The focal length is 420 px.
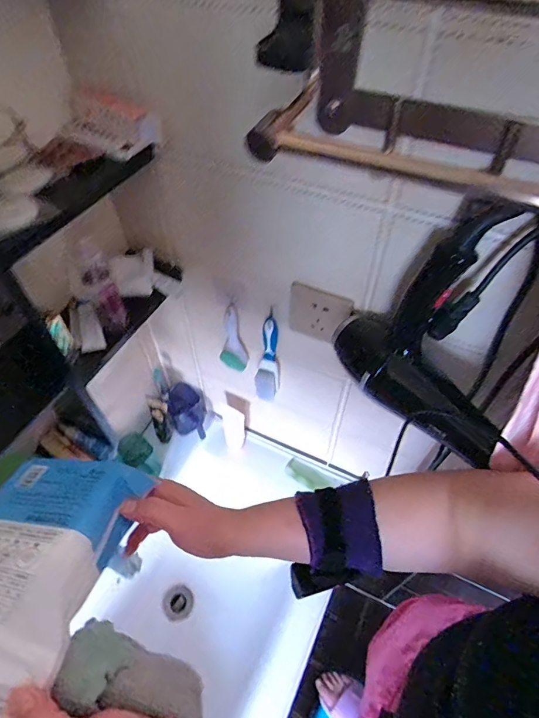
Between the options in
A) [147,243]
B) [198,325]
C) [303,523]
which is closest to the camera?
[303,523]

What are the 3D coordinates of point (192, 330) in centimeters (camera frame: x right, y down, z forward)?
(-14.0, -5.2, 76.4)

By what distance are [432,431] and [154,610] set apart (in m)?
0.711

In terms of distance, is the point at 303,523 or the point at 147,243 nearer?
the point at 303,523

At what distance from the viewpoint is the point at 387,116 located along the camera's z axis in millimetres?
356

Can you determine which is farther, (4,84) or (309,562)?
(4,84)

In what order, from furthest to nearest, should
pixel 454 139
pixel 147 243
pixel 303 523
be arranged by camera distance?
pixel 147 243
pixel 303 523
pixel 454 139

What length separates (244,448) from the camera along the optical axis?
93.5 centimetres

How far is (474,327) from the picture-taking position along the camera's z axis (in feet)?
1.576

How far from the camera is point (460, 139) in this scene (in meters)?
0.340

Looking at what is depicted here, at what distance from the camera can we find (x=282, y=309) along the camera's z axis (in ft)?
2.009

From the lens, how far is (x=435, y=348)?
524 mm

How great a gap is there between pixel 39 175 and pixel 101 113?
0.111 metres

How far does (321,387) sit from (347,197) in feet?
1.166

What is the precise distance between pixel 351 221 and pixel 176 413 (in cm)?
59.1

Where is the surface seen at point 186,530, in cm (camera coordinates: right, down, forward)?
(-7.3, 15.0, 36.7)

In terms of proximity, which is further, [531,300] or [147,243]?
[147,243]

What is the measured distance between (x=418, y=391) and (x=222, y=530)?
250 mm

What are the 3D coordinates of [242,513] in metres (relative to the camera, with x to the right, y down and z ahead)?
(-0.026, 0.146, 0.397)

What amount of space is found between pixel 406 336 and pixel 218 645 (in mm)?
752

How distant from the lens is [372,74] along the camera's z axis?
34.5 centimetres

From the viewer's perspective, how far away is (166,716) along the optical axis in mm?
284

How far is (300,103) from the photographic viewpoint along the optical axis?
295 millimetres
